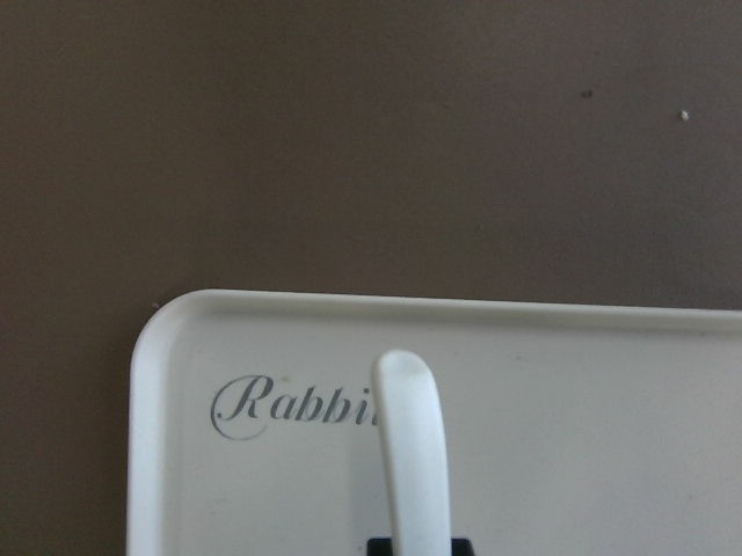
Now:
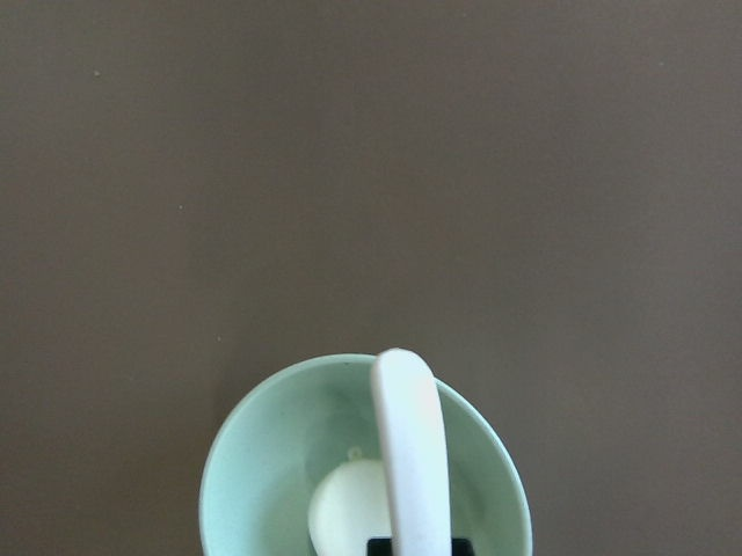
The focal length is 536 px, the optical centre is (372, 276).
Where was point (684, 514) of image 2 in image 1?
out of view
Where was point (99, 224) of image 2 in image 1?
out of view
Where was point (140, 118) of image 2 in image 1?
out of view
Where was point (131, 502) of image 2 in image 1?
out of view
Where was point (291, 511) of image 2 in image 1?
out of view
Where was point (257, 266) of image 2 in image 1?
out of view
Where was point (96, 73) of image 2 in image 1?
out of view
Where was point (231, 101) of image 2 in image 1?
out of view
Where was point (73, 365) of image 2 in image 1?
out of view
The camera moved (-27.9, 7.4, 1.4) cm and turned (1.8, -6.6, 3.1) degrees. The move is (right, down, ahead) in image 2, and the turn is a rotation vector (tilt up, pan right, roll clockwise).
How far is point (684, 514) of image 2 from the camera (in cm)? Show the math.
Match in image 1: out of view, so can't triangulate
Depth ≈ 23.7 cm
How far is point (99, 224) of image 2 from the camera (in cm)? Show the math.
Match in image 1: out of view, so can't triangulate
Depth ≈ 30.7 cm
